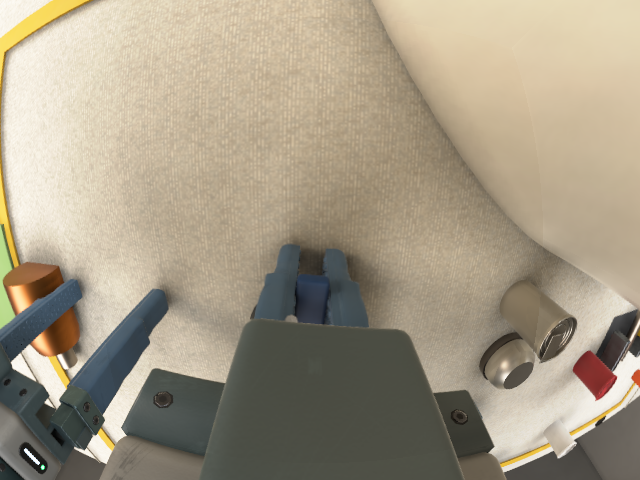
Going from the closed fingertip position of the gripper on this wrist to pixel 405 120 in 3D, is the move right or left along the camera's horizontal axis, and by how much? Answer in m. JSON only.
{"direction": "right", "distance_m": 0.053}

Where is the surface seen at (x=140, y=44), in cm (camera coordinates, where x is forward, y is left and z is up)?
(12.4, 11.3, 12.3)

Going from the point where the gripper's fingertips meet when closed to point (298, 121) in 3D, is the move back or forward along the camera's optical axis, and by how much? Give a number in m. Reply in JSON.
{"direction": "back", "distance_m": 0.022}

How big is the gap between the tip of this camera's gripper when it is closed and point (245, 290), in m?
0.050

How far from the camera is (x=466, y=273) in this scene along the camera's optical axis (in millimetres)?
179

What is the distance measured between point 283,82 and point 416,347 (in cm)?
20.2

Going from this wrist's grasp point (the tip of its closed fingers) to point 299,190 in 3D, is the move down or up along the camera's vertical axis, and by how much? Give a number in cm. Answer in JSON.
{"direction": "up", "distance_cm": 3.9}

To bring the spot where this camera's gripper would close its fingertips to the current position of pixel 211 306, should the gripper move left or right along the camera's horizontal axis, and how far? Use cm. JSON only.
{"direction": "left", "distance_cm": 7.0}

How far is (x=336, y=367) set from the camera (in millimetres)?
40

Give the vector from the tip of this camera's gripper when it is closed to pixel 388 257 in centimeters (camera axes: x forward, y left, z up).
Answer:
(0.5, -4.8, 0.1)

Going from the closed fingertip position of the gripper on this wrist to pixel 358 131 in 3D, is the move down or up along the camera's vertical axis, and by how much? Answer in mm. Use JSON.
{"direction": "up", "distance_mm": 71}

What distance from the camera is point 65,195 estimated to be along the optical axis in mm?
153

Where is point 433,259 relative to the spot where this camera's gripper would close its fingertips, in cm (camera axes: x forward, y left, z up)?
(0.6, -7.9, -0.1)

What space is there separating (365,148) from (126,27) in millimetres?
179

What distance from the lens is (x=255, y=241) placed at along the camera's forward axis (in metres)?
0.168

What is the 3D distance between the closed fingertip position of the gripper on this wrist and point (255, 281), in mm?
40

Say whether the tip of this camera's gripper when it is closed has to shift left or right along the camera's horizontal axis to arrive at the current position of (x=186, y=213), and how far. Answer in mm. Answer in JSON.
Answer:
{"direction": "left", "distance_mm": 77}

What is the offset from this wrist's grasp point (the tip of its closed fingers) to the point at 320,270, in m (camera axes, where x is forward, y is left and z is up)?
(0.007, -0.005, -0.007)

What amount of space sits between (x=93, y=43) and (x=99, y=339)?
24.6cm

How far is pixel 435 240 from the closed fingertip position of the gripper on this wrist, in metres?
0.079
